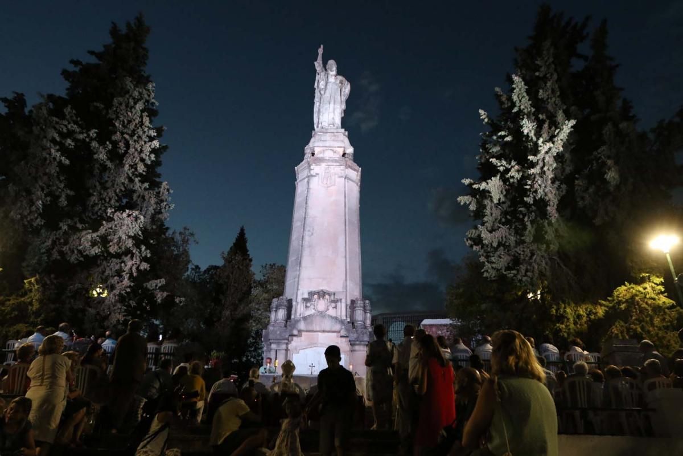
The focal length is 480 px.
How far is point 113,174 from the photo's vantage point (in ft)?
68.2

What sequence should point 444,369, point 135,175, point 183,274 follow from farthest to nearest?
1. point 183,274
2. point 135,175
3. point 444,369

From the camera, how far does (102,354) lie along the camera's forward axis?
8.31 metres

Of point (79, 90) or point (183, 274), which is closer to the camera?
point (79, 90)

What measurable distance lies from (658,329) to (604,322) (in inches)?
82.4

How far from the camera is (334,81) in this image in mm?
22859

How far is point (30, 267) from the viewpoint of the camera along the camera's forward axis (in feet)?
59.3

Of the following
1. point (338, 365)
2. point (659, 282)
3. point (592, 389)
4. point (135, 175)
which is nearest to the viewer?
point (338, 365)

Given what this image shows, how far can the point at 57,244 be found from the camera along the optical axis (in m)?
18.8

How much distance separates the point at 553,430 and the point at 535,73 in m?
20.0

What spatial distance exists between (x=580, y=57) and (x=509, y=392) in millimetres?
22094

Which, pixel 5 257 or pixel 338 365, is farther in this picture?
pixel 5 257

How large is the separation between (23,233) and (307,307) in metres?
11.2

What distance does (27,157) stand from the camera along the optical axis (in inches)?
734

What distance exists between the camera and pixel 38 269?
59.6 feet

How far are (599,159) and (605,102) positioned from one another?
257 centimetres

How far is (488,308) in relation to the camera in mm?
19594

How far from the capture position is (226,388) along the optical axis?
662cm

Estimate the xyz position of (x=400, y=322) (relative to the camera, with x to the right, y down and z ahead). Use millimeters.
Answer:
(6646, 10627, 54469)

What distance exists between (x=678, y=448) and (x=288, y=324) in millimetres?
13160

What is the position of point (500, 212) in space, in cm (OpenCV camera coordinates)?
(642, -63, 1948)

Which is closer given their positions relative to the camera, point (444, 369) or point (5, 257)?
point (444, 369)

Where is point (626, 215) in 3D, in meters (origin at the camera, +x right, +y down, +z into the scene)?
(10.03, -0.43, 16.97)
